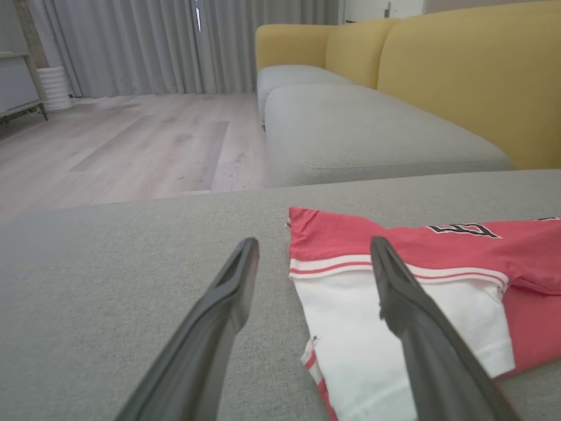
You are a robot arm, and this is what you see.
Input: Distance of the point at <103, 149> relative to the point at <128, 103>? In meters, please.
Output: It's about 1.46 m.
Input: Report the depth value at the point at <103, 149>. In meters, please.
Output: 1.76 m, roughly.
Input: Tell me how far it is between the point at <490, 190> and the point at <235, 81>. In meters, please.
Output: Looks like 3.46 m.
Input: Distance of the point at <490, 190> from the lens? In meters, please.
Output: The point at <490, 190> sits about 0.37 m away.
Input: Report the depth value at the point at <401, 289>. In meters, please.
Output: Approximately 0.08 m.
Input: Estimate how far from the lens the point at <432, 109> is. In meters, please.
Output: Around 1.01 m.
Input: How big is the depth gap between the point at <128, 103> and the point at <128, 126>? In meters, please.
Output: The gap is 0.75 m.
